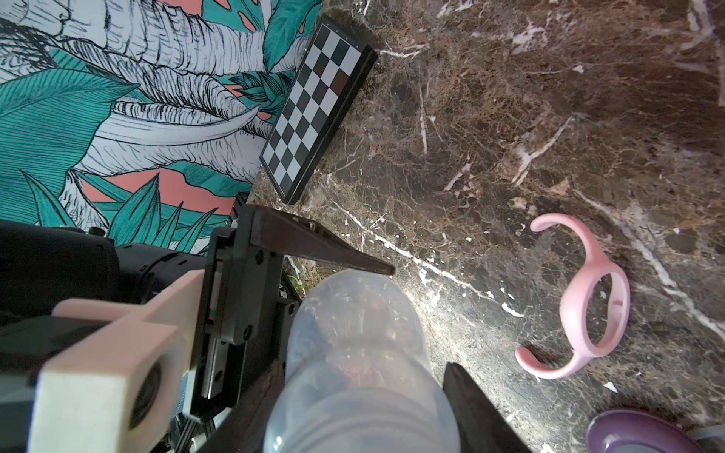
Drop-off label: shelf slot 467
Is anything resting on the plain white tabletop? Yes, but the surface is brown with white veins.
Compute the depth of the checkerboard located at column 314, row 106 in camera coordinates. 43.5 cm
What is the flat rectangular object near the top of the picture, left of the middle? It is a small board with a black and light grey checkerboard pattern.
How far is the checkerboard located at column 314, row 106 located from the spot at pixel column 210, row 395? 41.0 cm
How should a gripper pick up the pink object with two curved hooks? Close gently on one side of its central ring, keeping clear of the hooked ends.
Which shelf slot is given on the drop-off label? The label gives shelf slot 467.
